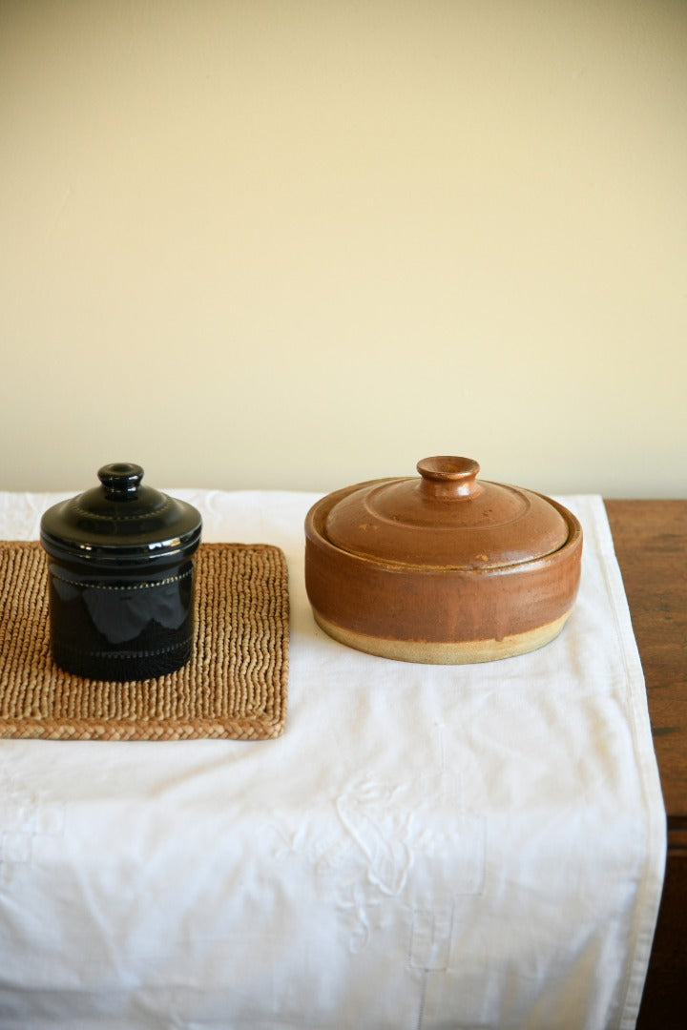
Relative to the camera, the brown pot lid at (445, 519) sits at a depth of 118.8cm.
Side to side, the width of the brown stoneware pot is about 21.7cm.
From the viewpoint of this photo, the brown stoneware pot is 115.2cm away.
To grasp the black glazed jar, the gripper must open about 10.8cm.
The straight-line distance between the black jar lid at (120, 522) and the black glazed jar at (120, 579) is 4.3cm.
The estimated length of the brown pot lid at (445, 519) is 19.2cm.
